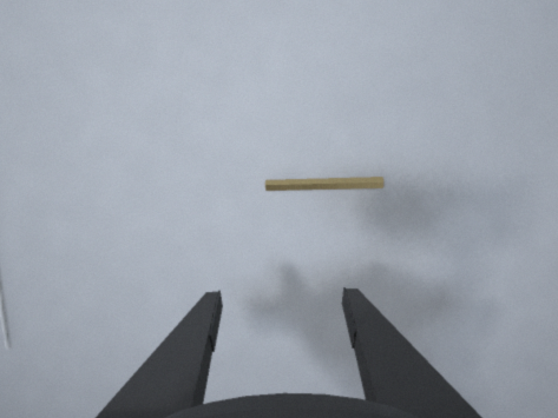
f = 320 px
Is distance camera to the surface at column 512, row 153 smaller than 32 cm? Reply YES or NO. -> YES
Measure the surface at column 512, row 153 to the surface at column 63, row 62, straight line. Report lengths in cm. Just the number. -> 22.5
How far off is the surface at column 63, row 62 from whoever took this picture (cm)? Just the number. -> 15.5
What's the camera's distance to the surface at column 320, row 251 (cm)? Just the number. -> 19.7
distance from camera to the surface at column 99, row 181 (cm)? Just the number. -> 18.8
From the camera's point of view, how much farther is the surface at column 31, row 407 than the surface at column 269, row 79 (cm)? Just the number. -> 19.6
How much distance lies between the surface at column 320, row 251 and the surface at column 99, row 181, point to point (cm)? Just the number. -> 13.9
